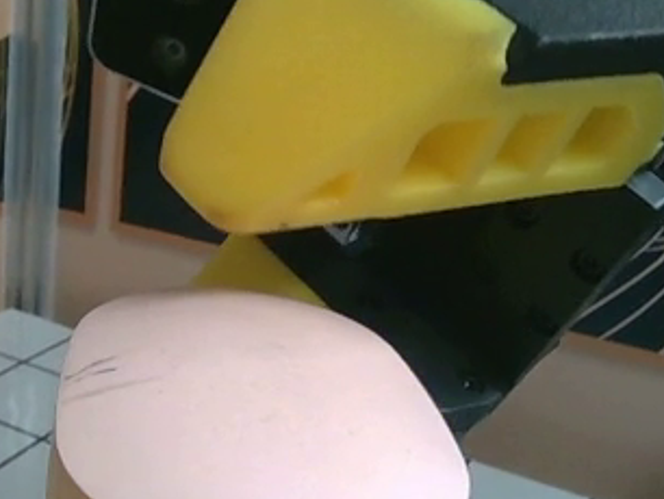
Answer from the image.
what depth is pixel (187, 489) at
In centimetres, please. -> 6.7 cm.
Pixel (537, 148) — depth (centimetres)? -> 11.4 cm.
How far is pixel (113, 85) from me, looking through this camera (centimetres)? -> 85.5 cm.
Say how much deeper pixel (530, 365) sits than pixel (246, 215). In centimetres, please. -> 7.8 cm.
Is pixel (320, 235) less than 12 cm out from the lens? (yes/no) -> No.
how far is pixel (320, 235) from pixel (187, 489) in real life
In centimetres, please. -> 12.4 cm.
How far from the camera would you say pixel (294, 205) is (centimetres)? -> 9.9 cm.
